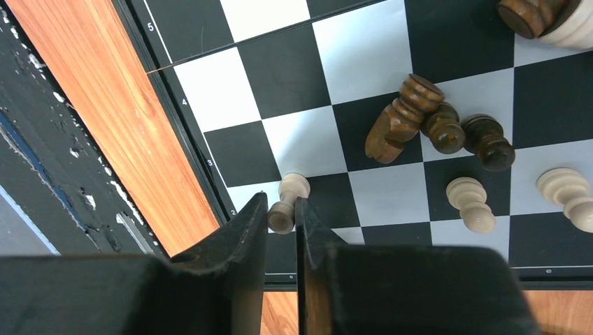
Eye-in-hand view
**Compare the depth of pixel 340,179 and pixel 75,66. Which is farther?
A) pixel 75,66
B) pixel 340,179**
A

**Between pixel 245,130 and pixel 321,197, how far is it?
A) 0.7 in
B) 2.1 in
C) 1.2 in
D) 0.4 in**
B

**What distance is pixel 104,62 from the camera at?
A) 22.6 in
B) 15.3 in
C) 7.0 in
D) 10.4 in**
C

**What's the depth of pixel 351,130 in this frame?
A) 2.8 in
B) 5.5 in
C) 10.9 in
D) 1.4 in**
B

